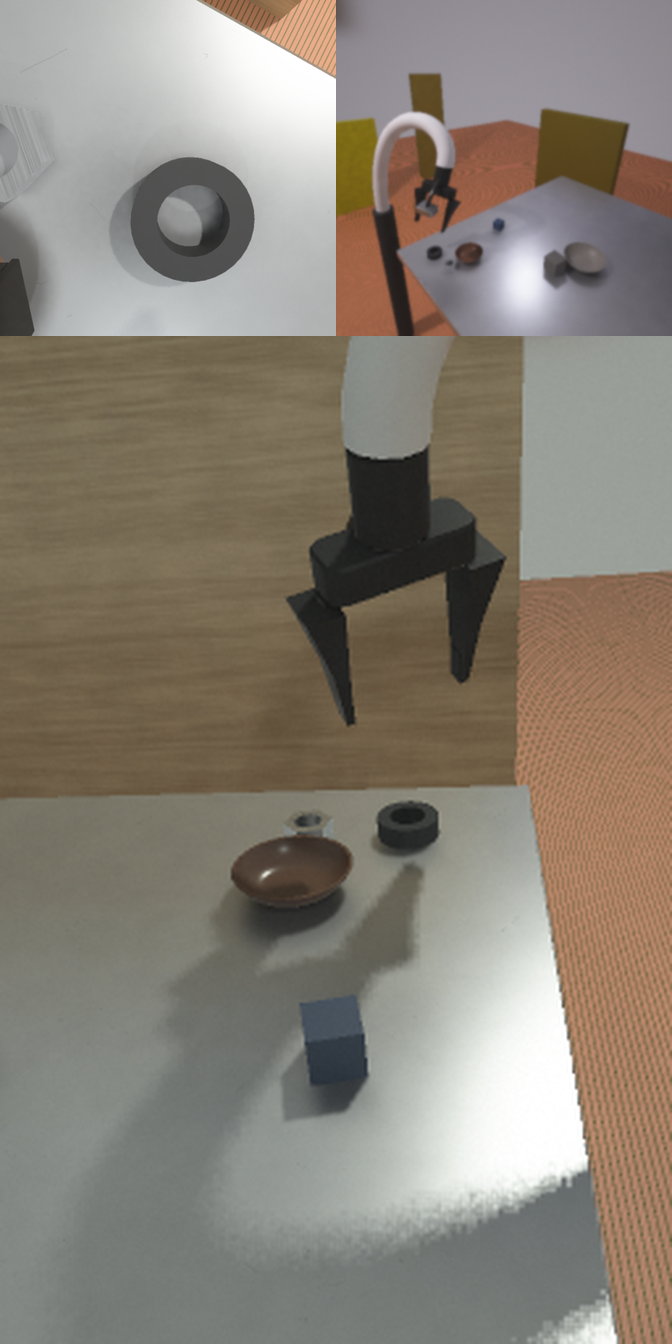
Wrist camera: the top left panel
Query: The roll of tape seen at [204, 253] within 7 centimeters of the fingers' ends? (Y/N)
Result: N
